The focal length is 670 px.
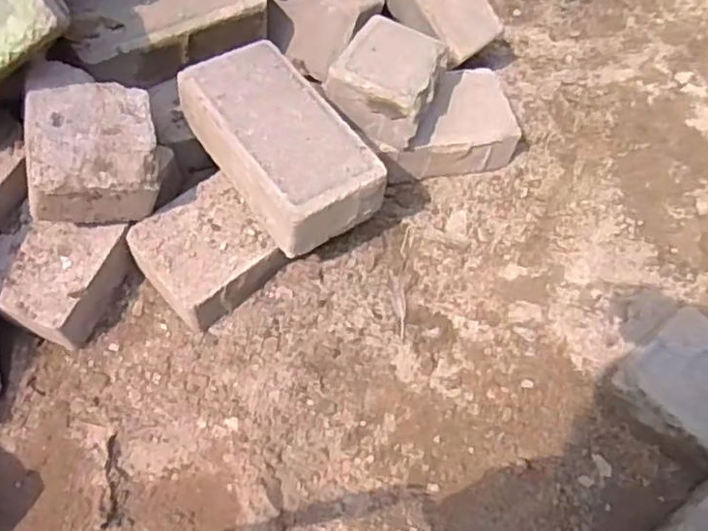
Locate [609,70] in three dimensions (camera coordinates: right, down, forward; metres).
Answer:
(0.310, -0.239, 0.821)

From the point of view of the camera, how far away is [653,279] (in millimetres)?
696

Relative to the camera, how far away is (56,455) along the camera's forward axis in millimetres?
577

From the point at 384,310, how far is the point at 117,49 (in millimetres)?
364

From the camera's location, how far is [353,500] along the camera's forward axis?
0.58 m

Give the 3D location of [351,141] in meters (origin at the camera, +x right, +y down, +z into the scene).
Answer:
(-0.003, -0.112, 0.597)

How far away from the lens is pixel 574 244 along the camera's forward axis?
70.5 cm

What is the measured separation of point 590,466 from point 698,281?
9.31 inches

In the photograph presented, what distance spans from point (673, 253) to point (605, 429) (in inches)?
8.61

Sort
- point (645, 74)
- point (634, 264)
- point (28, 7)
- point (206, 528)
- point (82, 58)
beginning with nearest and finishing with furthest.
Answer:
point (28, 7) < point (206, 528) < point (82, 58) < point (634, 264) < point (645, 74)

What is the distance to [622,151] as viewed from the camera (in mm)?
772

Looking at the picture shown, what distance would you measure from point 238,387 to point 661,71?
628 mm

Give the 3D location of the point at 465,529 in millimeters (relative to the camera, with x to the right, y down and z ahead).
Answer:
(92, 219, 572)

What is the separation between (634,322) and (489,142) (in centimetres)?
22.7

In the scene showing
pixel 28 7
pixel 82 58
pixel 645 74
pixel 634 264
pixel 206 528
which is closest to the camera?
pixel 28 7

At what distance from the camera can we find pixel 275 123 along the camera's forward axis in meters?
0.60

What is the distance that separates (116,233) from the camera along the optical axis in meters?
0.61

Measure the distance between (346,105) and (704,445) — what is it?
430 mm

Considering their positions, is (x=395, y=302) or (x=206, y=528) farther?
(x=395, y=302)

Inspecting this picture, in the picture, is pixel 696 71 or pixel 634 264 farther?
pixel 696 71

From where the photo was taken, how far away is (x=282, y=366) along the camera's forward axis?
0.62 m

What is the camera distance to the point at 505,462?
597 mm
